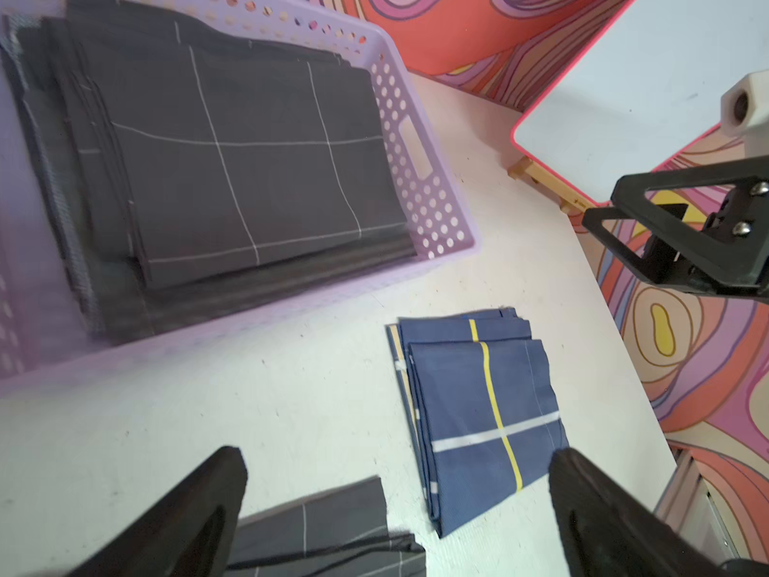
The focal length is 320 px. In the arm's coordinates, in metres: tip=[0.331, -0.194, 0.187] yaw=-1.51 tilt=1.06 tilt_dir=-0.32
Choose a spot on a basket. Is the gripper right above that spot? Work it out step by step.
Basket: at (11, 339)
Spot straight below the gripper: (258, 465)
Error right in the picture ≈ -0.137 m
Error up in the picture ≈ 0.054 m
Picture right, in the arm's axes = (cos(yaw), sin(yaw)) = (cos(-1.51), sin(-1.51)) = (0.061, -0.998)
Picture up, in the arm's axes = (-sin(yaw), cos(yaw)) = (0.998, 0.061)
Move = error right * picture right + error up * picture up = -0.137 * (0.061, -0.998) + 0.054 * (0.998, 0.061) = (0.046, 0.140) m
Goal = tip + move = (0.331, -0.194) + (0.046, 0.140) = (0.377, -0.054) m
Length of the move = sqrt(0.046^2 + 0.140^2) = 0.147 m
Lined up (within 0.02 m)? 0.147 >= 0.02, so no
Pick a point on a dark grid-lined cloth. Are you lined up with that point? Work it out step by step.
Dark grid-lined cloth: at (488, 433)
Spot straight below the gripper: (258, 465)
Error right in the picture ≈ 0.222 m
Error up in the picture ≈ 0.026 m
Picture right, in the arm's axes = (cos(yaw), sin(yaw)) = (cos(-1.51), sin(-1.51)) = (0.061, -0.998)
Picture up, in the arm's axes = (-sin(yaw), cos(yaw)) = (0.998, 0.061)
Move = error right * picture right + error up * picture up = 0.222 * (0.061, -0.998) + 0.026 * (0.998, 0.061) = (0.039, -0.220) m
Goal = tip + move = (0.331, -0.194) + (0.039, -0.220) = (0.370, -0.414) m
Length of the move = sqrt(0.039^2 + (-0.220)^2) = 0.223 m
Lined up (within 0.02 m)? 0.223 >= 0.02, so no
